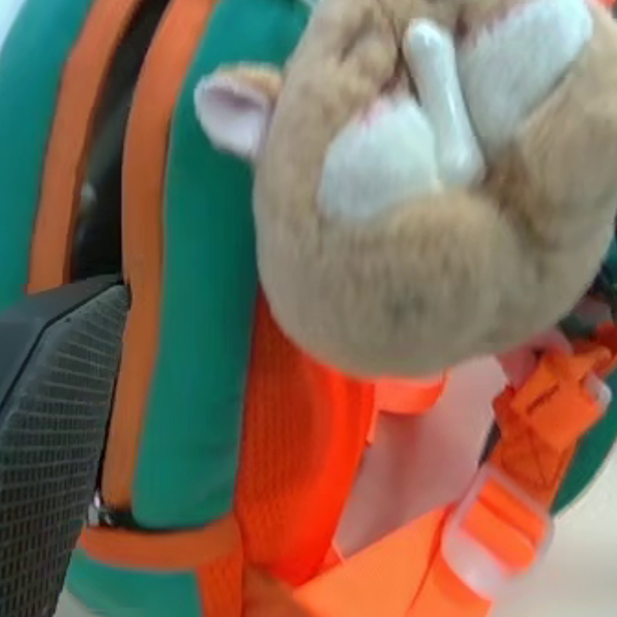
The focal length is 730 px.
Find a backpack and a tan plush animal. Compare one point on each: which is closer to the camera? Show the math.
Backpack: at (238, 442), depth ≈ 16.8 cm
Tan plush animal: at (442, 144), depth ≈ 11.2 cm
Compare the depths: 11.2 < 16.8
Closer: tan plush animal
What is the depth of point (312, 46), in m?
0.119
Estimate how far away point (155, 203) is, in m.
0.141
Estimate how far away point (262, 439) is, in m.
0.170
